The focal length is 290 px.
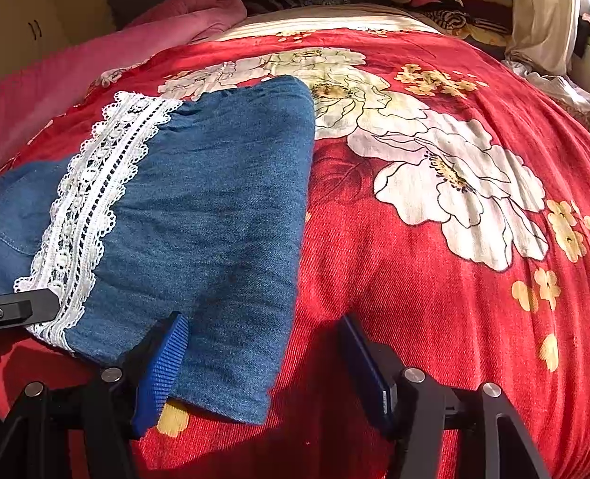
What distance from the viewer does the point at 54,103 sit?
461mm

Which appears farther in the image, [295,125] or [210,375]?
[295,125]

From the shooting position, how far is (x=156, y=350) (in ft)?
0.264

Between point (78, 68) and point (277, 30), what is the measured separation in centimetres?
55.2

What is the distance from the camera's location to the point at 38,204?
0.546 feet

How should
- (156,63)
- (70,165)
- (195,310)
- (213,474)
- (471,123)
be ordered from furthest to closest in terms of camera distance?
(156,63) → (471,123) → (70,165) → (195,310) → (213,474)

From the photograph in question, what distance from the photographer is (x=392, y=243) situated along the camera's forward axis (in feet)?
0.434

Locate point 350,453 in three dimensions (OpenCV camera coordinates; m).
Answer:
(0.022, 0.076, 0.081)

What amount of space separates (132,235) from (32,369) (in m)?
0.114

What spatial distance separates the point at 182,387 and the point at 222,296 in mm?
40

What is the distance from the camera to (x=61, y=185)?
0.494 feet

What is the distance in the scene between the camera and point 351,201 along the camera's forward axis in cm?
15.1

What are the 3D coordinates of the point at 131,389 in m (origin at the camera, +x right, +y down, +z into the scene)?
(-0.046, 0.043, 0.064)

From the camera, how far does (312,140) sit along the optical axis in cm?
17.1

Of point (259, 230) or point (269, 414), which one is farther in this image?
point (259, 230)

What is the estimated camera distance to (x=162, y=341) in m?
0.086

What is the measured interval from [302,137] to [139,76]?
52.5 cm

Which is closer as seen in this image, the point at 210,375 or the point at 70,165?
the point at 210,375

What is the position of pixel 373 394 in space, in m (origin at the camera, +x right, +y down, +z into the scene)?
(0.025, 0.046, 0.075)

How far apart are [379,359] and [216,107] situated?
0.655 ft

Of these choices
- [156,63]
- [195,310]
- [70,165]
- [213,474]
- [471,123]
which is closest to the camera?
[213,474]

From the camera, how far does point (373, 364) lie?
0.268ft

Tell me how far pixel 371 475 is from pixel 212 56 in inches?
23.48
